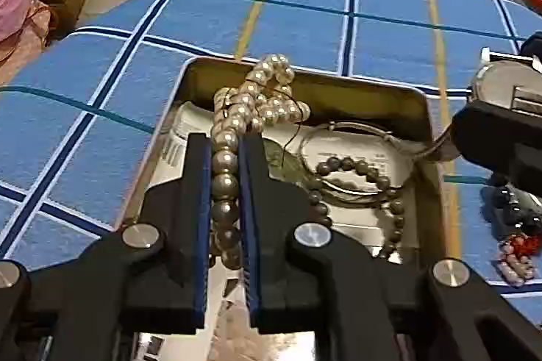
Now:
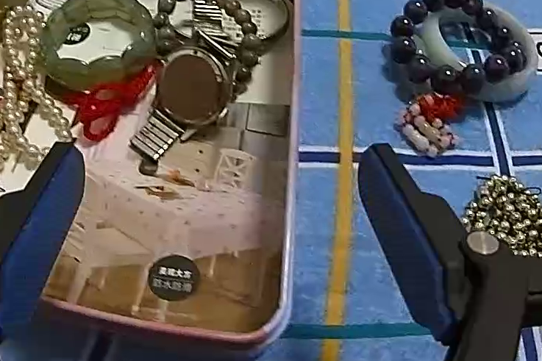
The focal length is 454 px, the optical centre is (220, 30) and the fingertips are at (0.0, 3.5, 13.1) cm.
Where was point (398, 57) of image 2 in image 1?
[496, 203]
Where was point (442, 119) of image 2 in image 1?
[527, 256]
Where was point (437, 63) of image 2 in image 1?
[526, 210]
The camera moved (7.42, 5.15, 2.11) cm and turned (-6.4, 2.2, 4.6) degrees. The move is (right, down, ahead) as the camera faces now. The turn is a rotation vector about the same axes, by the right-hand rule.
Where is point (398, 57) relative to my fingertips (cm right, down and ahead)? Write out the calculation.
Match in image 1: (496, 203)
Lens distortion: too large to triangulate
Depth ≈ 21.3 cm
Right of the camera ≈ 8.8 cm
Down from the camera ≈ 1.4 cm
Offset = (right, down, depth) − fingertips = (8.8, 1.4, 21.3) − (0.0, 3.5, 13.1) = (8.8, -2.1, 8.2) cm
Would closing now pinch that exact spot? no
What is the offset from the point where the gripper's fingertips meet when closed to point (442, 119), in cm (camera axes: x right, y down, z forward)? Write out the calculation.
Match in image 1: (527, 256)
Lens distortion: too large to triangulate
Depth ≈ 19.0 cm
Right of the camera ≈ 10.3 cm
Down from the camera ≈ 4.1 cm
Offset = (right, down, depth) − fingertips = (10.3, 4.1, 19.0) − (0.0, 3.5, 13.1) = (10.3, 0.6, 5.9) cm
Would closing now pinch that exact spot? no
